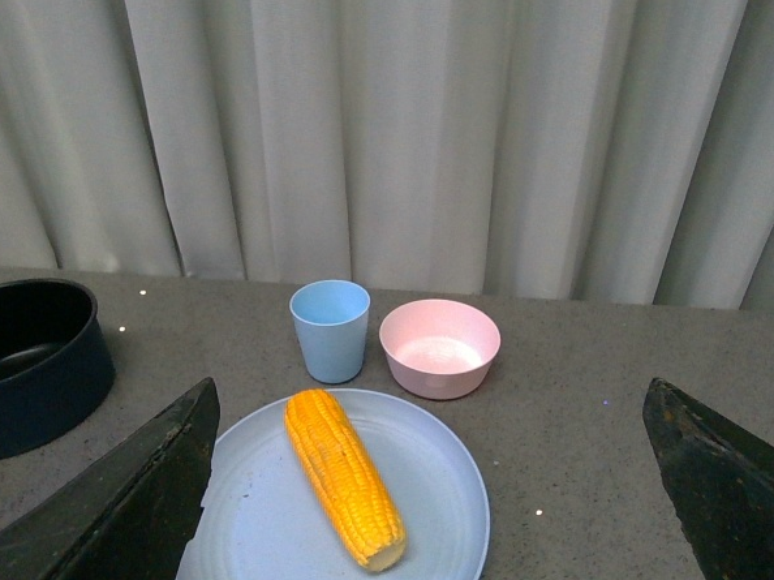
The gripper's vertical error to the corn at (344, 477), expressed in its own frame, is 238 millimeters down.
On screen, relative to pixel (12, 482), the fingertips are higher.
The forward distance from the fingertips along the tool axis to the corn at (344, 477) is 169 millimeters.
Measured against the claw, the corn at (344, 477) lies left.
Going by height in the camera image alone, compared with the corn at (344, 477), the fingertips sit higher.
